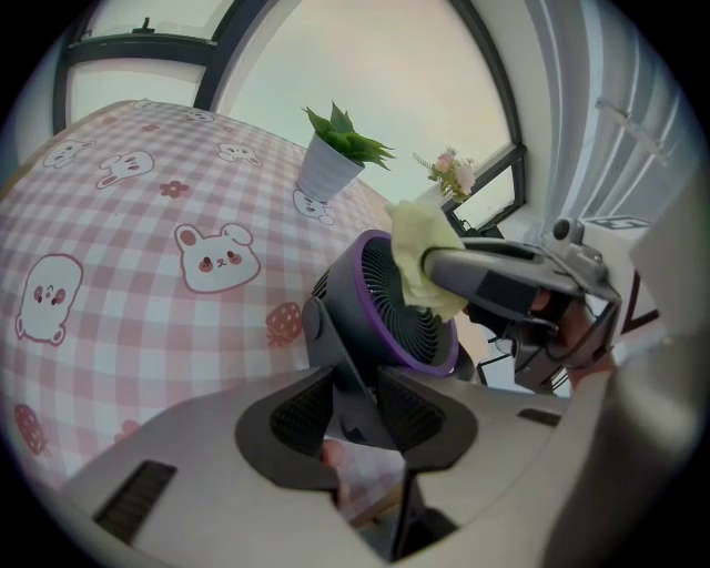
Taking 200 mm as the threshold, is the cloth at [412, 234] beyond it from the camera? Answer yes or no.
No
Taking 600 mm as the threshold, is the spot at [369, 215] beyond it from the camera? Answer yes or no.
No
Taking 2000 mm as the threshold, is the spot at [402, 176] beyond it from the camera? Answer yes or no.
No
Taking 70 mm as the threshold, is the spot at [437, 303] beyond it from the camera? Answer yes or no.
Yes
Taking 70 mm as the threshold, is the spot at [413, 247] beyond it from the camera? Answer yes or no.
Yes
